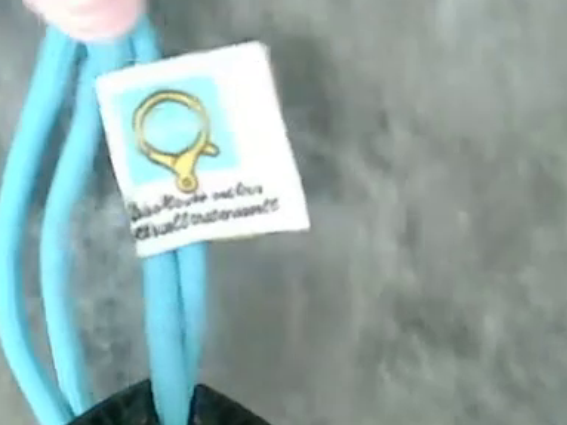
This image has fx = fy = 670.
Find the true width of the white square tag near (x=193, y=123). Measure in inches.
about 1.2 inches
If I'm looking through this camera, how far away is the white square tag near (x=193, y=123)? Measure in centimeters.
about 10.9 centimeters
